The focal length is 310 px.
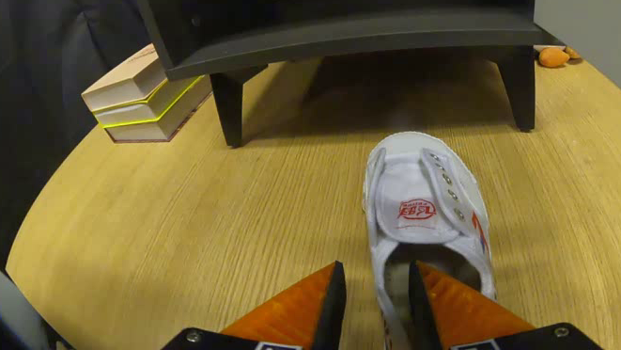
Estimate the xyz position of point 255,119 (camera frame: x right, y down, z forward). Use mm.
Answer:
(-70, -75, 370)

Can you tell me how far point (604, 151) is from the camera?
19.4cm

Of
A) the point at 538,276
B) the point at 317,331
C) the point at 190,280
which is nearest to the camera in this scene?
the point at 317,331

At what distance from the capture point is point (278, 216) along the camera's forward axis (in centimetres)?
25.3

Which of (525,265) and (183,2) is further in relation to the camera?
(183,2)

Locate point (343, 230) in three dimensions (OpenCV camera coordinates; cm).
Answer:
(2.4, 4.8, 22.7)

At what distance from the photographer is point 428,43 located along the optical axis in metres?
0.193

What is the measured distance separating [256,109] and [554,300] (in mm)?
386

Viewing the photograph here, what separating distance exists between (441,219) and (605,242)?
152 millimetres

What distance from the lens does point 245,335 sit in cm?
9.5

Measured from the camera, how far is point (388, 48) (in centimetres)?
20.3

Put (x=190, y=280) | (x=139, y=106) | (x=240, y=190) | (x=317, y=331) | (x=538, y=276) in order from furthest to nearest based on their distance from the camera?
(x=139, y=106) → (x=240, y=190) → (x=190, y=280) → (x=538, y=276) → (x=317, y=331)

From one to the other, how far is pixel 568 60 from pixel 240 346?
0.531 m

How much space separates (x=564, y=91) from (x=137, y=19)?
1.072 metres

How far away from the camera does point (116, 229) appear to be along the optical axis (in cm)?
29.6

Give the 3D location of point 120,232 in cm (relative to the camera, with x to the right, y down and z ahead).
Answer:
(-21.3, 7.7, 28.9)

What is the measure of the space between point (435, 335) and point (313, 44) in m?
0.219

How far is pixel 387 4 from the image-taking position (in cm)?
26.3

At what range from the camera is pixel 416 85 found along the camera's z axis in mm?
342

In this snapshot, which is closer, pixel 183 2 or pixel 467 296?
pixel 467 296

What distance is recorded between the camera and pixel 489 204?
0.205 m

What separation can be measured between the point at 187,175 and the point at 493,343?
1.073ft

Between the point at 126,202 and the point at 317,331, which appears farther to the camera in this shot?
the point at 126,202
